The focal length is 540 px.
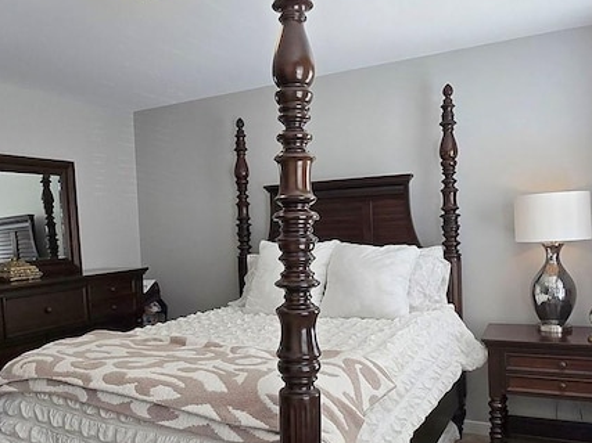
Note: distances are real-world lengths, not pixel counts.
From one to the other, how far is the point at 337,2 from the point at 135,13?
3.20 feet

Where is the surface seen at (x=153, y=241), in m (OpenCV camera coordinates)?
(-1.23, 0.18, 4.63)

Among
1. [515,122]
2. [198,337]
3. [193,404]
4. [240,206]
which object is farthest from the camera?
[240,206]

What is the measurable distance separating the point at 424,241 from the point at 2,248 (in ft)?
9.15

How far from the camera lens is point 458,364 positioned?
9.24ft

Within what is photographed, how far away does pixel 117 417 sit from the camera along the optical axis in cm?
177

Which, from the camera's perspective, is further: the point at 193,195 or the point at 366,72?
the point at 193,195

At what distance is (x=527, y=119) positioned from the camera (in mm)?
3274

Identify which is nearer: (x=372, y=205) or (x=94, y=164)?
(x=372, y=205)

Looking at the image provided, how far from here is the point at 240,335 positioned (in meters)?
2.61

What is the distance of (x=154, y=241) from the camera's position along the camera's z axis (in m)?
4.62

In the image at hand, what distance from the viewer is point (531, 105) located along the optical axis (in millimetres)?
3266

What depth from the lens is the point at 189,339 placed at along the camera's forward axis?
236 centimetres

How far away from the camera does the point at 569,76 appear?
3172 millimetres

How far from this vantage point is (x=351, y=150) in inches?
149

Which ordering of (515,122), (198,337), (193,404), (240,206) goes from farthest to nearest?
1. (240,206)
2. (515,122)
3. (198,337)
4. (193,404)

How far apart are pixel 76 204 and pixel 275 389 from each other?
306 cm

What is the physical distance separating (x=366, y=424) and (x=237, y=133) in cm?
279

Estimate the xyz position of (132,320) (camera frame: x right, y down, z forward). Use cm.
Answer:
(-120, 73, 391)

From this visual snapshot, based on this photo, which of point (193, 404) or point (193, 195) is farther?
point (193, 195)

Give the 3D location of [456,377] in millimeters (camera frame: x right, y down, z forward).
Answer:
(826, 804, 2768)

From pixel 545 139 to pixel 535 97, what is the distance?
0.25 metres

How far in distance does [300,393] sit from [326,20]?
2.11 m
